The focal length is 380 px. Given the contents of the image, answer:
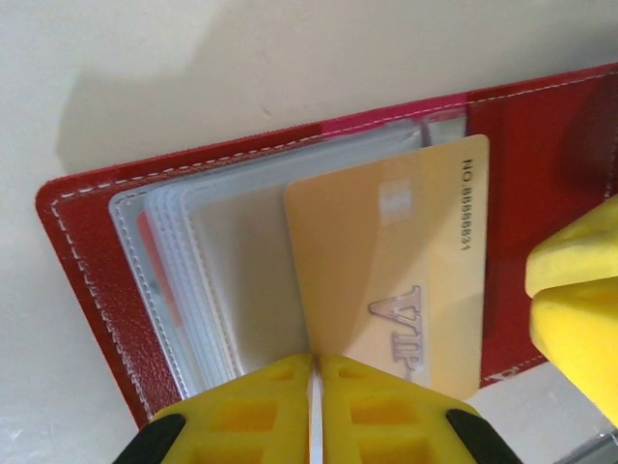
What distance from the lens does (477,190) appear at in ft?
0.320

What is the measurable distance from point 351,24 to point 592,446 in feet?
0.832

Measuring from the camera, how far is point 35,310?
0.078m

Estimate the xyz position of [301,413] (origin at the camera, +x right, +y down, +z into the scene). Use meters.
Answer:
(-0.001, 0.031, 0.064)

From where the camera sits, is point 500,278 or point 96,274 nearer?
point 96,274

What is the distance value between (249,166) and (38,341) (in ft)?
0.192

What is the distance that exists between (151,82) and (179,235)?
0.099 feet

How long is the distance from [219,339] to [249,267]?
0.019 meters

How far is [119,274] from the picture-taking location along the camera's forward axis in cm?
7.8

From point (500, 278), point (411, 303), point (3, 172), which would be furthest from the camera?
point (500, 278)

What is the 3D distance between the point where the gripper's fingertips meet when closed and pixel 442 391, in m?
0.049

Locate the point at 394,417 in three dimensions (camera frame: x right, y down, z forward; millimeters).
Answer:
(16, 35, 71)

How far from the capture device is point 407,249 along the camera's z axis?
0.094 m

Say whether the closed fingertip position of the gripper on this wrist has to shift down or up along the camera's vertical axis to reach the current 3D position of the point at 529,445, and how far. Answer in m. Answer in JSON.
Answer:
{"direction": "down", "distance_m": 0.068}

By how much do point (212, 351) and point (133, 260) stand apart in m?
0.027

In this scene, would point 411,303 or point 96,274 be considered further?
point 411,303

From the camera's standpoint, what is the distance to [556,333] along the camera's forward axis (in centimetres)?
8.6

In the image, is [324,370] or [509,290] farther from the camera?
[509,290]

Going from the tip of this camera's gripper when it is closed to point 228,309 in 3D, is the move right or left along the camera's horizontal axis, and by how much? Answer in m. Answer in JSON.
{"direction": "left", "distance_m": 0.019}

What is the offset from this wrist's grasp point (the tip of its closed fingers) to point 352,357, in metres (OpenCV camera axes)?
(0.010, -0.003, 0.003)

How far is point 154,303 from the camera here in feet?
0.267

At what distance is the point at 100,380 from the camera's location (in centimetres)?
8.8

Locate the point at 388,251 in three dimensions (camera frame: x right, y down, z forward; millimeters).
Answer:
(19, 5, 92)

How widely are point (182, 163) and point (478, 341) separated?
10.2cm

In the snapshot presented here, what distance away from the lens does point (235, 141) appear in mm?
81

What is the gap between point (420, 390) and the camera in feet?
0.232

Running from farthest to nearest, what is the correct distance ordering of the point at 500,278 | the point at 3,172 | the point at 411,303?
the point at 500,278 → the point at 411,303 → the point at 3,172
